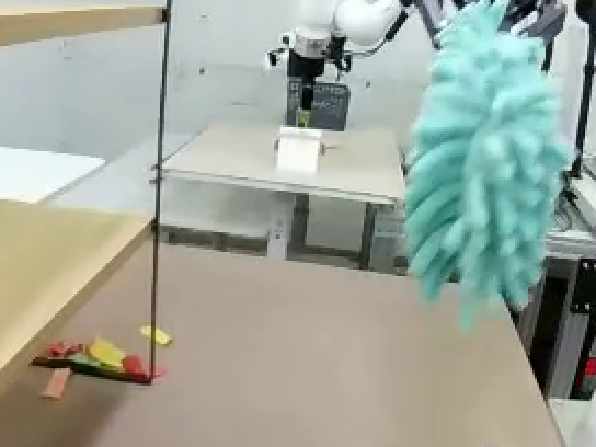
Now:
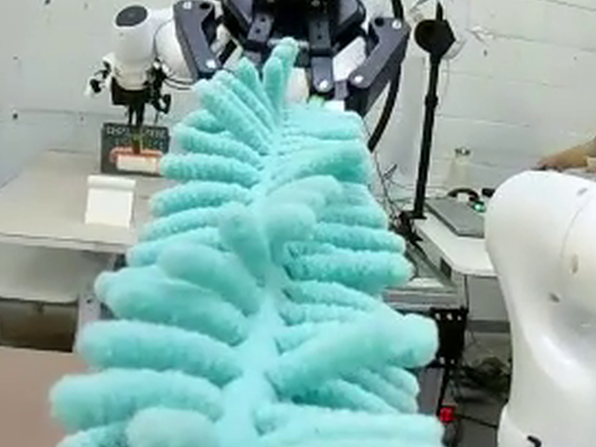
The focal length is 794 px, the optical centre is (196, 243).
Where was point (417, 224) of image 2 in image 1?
[574, 183]
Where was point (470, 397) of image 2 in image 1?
out of view
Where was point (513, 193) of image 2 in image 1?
out of view
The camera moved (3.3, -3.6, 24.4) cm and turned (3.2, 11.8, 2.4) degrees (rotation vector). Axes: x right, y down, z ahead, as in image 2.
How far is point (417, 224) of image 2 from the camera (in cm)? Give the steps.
In image 1: (574, 183)
Lens distortion: too large to triangulate
Depth by eye ≈ 202.1 cm
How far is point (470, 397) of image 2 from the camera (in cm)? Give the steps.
In image 1: out of view, so can't triangulate
Depth by eye ≈ 282.2 cm
